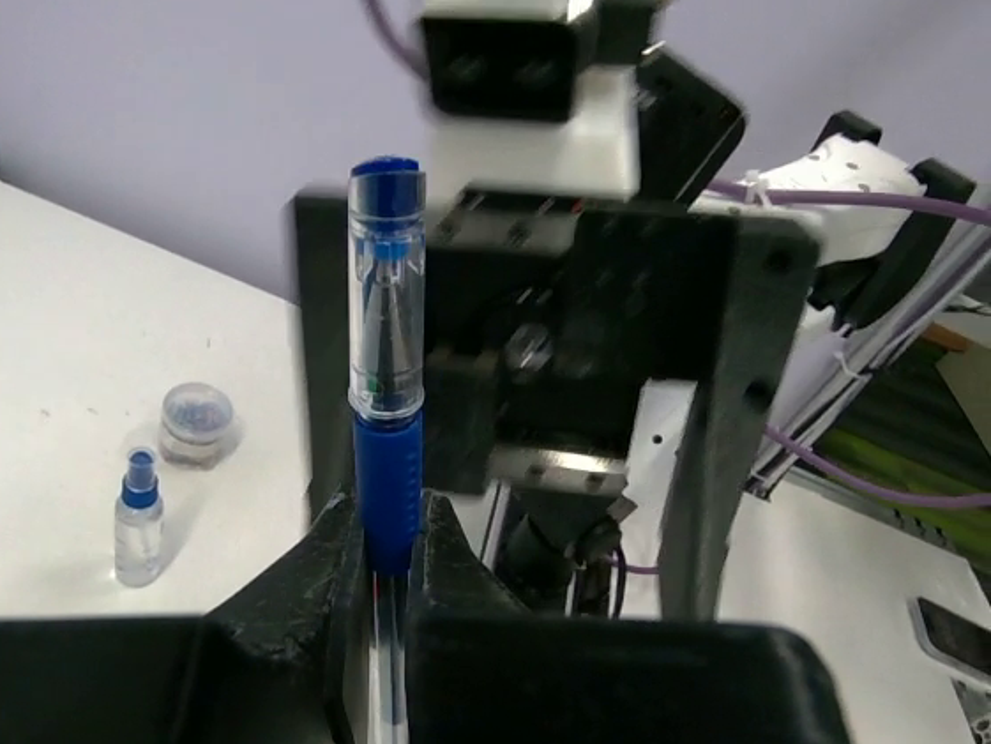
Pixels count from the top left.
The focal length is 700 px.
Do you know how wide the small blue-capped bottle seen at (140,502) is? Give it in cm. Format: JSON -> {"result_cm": 2.9}
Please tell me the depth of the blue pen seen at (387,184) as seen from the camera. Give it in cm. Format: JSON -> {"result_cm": 8.2}
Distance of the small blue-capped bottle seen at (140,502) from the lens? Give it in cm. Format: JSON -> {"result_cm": 45.2}
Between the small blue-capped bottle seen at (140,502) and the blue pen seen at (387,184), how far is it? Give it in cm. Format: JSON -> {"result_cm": 41.9}
